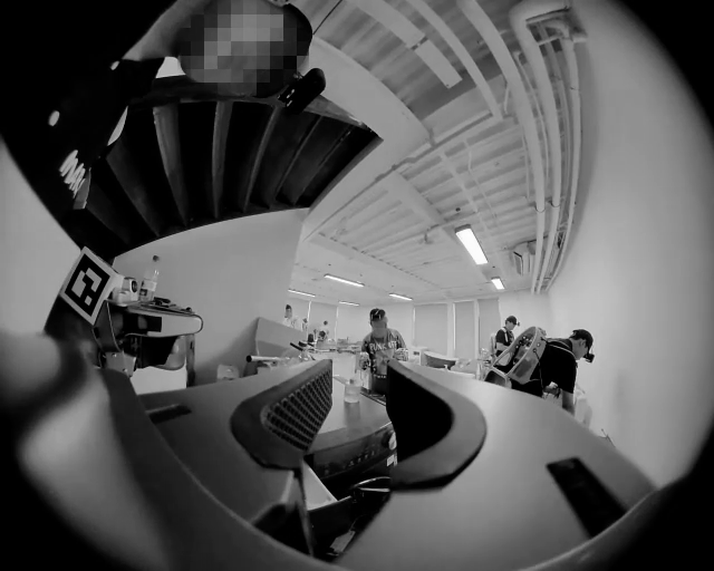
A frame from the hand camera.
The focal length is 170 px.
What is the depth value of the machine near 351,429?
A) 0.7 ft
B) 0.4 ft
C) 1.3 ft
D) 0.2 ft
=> C)
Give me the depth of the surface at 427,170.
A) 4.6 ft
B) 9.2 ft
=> A)
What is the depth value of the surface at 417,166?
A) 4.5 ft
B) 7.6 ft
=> A)
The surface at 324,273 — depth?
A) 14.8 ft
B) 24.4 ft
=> A)
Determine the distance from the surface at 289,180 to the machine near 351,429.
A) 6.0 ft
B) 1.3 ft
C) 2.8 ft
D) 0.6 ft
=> A)
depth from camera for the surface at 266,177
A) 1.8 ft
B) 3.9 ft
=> B)
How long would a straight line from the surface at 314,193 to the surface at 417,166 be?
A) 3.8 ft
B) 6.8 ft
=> A)
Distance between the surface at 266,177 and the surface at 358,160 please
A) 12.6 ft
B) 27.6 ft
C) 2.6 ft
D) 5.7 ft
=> C)
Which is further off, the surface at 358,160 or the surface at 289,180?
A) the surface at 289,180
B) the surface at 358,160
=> A)
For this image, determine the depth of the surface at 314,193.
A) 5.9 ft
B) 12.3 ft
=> A)
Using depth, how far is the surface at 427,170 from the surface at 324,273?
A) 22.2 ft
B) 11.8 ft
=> B)
